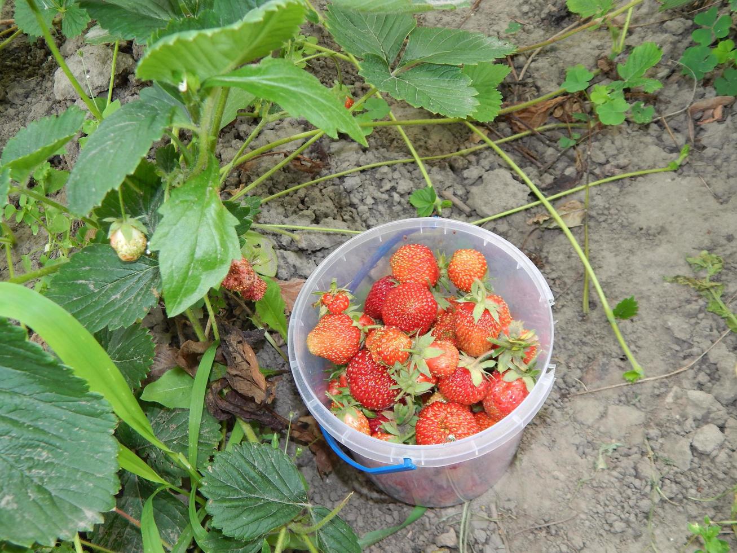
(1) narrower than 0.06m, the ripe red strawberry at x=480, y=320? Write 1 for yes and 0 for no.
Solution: 1
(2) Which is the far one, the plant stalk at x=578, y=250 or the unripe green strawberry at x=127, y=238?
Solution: I think the plant stalk.
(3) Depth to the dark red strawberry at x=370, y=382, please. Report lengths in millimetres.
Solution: It's roughly 443mm from the lens.
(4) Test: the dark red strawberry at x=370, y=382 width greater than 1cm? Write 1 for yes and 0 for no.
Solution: 1
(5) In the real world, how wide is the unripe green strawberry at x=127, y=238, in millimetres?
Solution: Best guess: 20mm.
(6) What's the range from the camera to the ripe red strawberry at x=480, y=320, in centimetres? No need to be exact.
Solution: 44cm or so.
